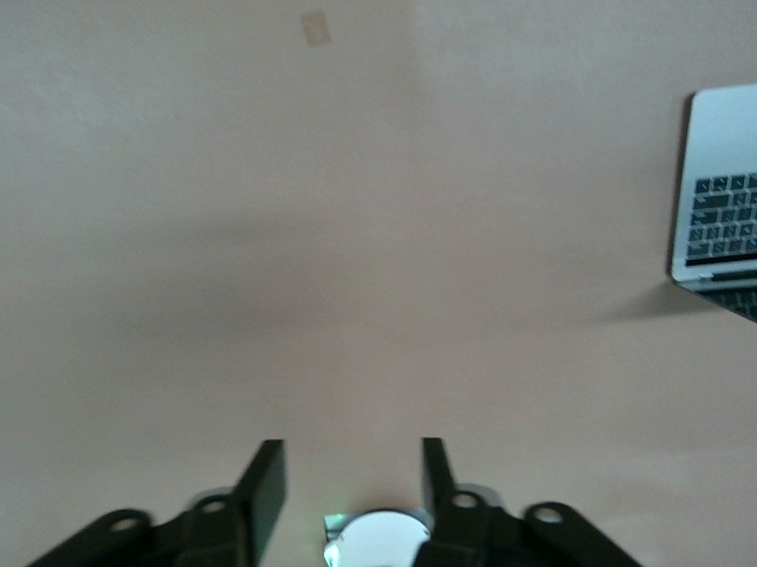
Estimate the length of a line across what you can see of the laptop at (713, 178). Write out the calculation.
Real span ~ 22.5 cm
Opposite edges: (713, 89), (713, 301)
Span in pixels = 301 - 89 = 212 px
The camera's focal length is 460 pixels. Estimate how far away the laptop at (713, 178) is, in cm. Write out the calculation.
Depth = focal length * real span / span in pixels = 460 * 22.5 / 212 = 48.8 cm
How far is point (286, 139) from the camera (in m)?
0.487
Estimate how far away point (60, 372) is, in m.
0.586
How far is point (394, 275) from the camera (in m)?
0.542
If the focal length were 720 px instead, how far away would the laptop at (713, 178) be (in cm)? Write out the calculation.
Depth = focal length * real span / span in pixels = 720 * 22.5 / 212 = 76.4 cm
